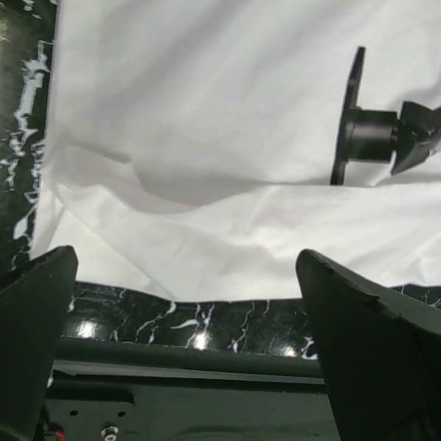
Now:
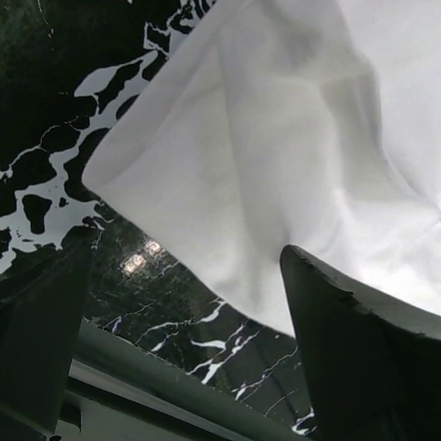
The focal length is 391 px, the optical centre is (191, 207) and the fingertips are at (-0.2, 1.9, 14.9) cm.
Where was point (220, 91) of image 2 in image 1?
[66, 210]
